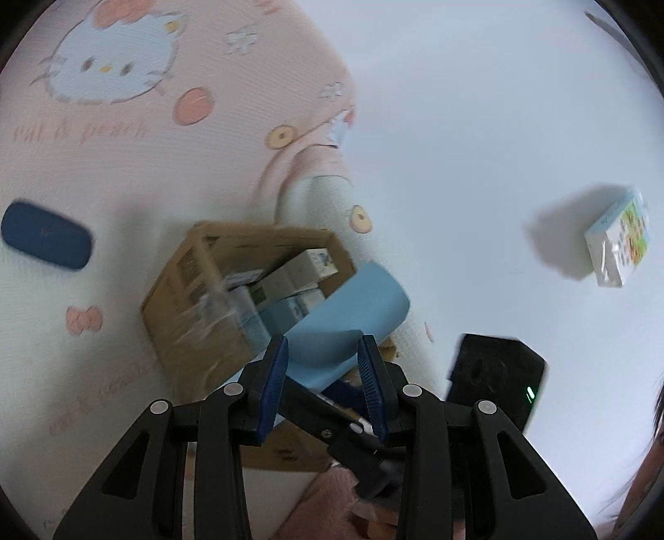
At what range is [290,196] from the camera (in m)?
0.487

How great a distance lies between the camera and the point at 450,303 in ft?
1.724

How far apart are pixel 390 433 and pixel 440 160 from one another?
568mm

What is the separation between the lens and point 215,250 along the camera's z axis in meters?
0.257

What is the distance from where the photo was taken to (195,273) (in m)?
0.203

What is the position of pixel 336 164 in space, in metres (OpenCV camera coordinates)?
(0.020, -0.231, 0.488)

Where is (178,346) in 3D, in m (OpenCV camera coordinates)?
(-0.162, 0.075, 0.237)

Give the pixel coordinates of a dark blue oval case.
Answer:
(46,241)

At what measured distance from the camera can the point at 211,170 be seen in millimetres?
401

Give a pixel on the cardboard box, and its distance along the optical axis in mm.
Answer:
[183, 291], 216 mm

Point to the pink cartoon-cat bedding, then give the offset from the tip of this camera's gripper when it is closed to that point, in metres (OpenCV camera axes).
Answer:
(166,137), offset (-0.241, -0.244, 0.156)

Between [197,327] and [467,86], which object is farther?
[467,86]

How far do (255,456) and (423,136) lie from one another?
2.127ft

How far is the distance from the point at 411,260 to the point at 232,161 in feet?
1.388

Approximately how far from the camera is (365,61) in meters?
0.478

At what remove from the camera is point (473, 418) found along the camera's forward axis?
6.6cm

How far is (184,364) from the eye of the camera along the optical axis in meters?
0.239

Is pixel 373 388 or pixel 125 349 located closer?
pixel 373 388

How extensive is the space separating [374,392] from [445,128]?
0.591m

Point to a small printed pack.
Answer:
[618,245]
